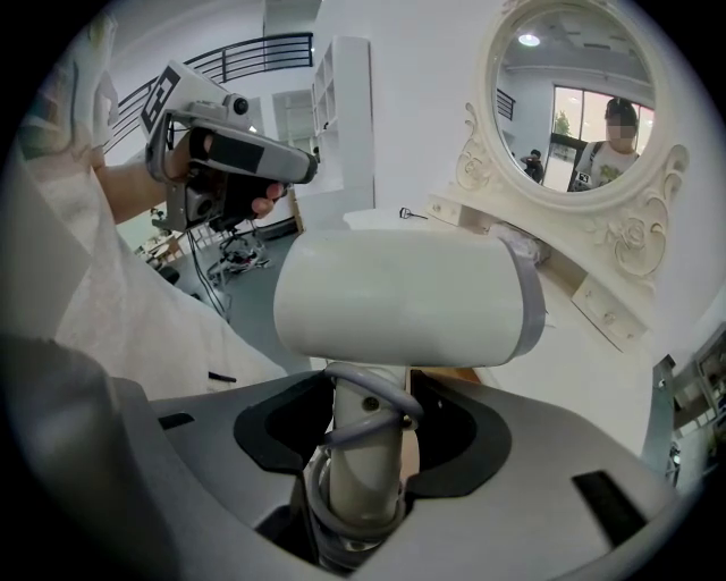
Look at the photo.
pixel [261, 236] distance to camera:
229.6 cm
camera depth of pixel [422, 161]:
68.4 cm
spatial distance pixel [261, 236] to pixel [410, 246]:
286.0 cm
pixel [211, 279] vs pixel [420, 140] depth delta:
98.1 cm
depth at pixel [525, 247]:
32.4 cm
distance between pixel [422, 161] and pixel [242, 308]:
173.4 cm
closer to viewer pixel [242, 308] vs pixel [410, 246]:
Pixel [410, 246]
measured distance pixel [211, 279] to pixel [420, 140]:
239.7 cm
